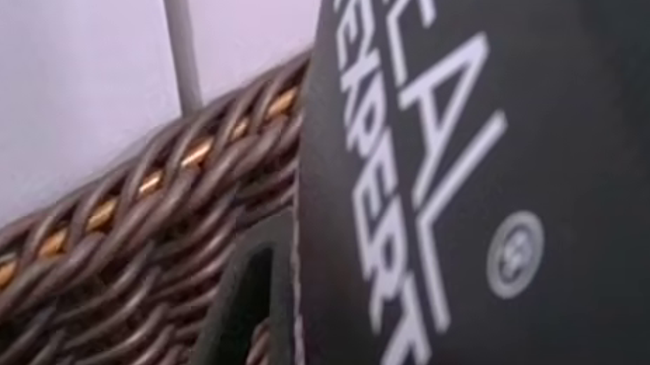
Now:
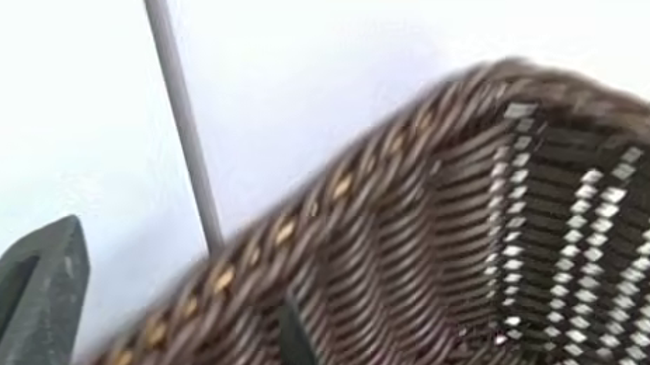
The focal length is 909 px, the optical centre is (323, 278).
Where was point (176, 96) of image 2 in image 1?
out of view
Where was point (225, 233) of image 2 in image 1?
[203, 94]
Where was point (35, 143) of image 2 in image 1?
out of view
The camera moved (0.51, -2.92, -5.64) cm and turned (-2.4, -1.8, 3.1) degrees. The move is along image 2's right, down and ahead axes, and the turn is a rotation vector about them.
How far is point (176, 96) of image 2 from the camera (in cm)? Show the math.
Match in image 1: out of view, so can't triangulate
Depth ~ 18.5 cm
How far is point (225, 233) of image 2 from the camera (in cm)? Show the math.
Match in image 1: (203, 94)
Lens distortion: small
Without the rotation = (203, 94) rotated by (2.4, 1.8, -3.1) degrees = (220, 61)
Parallax in y = 61 - 233 = -172 px
Pixels from centre = 61 - 278 = -217 px
Depth = (focal length * move down - pixels from centre * move ahead) / parallax = (909 * (-2.92) - (-217) * (-5.64)) / (-172) = (-2654.28 - 1223.88) / (-172) = -3878.16 / (-172) = 22.5 cm
